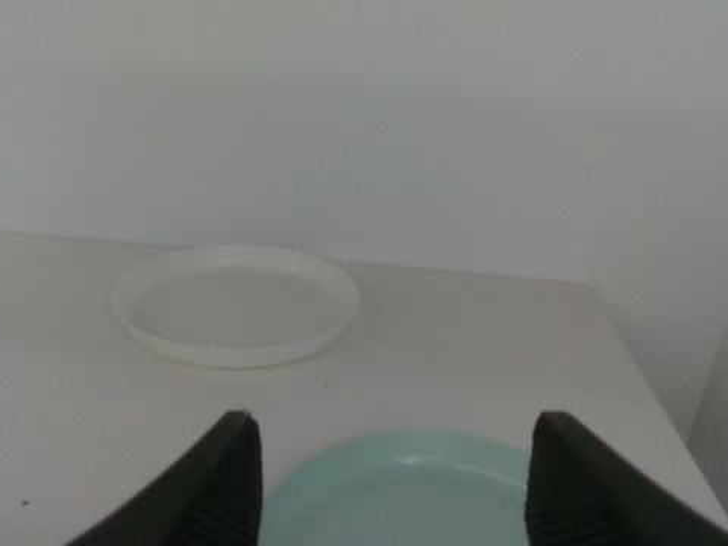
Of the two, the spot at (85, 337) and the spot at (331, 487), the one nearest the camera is the spot at (331, 487).
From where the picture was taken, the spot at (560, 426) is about 0.106 m away.
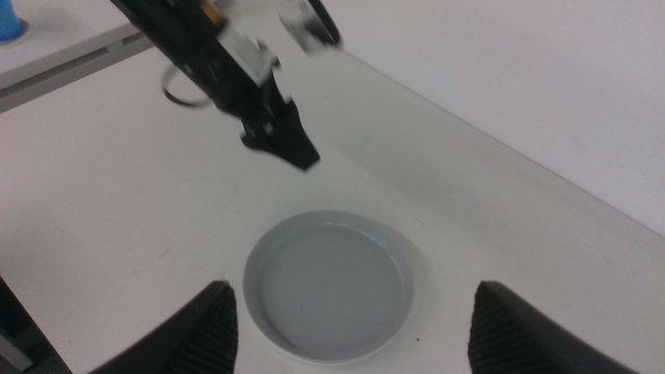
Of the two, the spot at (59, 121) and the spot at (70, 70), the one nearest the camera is the spot at (59, 121).
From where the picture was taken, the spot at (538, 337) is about 0.087 m away.
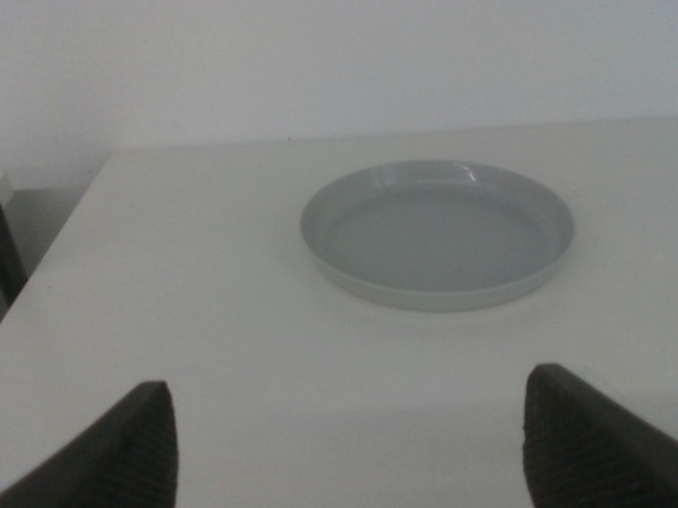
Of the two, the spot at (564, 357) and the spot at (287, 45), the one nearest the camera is the spot at (564, 357).
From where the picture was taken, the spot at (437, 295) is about 0.371 m away.
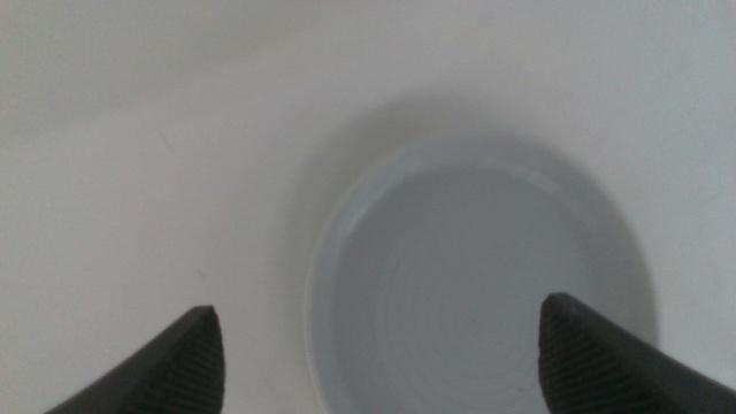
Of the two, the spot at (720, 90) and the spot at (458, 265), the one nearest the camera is the spot at (458, 265).
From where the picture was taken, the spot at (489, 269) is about 0.282 m away.
